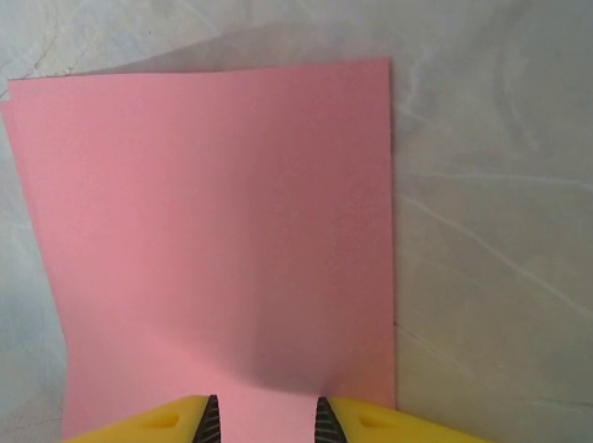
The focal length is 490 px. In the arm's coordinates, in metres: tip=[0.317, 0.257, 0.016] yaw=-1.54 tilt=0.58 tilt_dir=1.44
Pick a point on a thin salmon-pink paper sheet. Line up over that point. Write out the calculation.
Thin salmon-pink paper sheet: at (211, 207)
Where the gripper would land: (284, 402)
Gap right in the picture ≈ -0.015 m
Gap up in the picture ≈ 0.038 m
Picture right, in the arm's axes = (cos(yaw), sin(yaw)) = (cos(-1.54), sin(-1.54)) = (0.031, -1.000)
Picture up, in the arm's axes = (-sin(yaw), cos(yaw)) = (1.000, 0.031)
Move = gap right · picture right + gap up · picture up = -0.015 · (0.031, -1.000) + 0.038 · (1.000, 0.031) = (0.038, 0.016) m
Target = tip + move = (0.317, 0.257) + (0.038, 0.016) = (0.355, 0.273) m
Distance to move = √(0.038² + 0.016²) = 0.041 m
Lined up to begin with (within 0.02 m)? 0.041 ≥ 0.02, so no
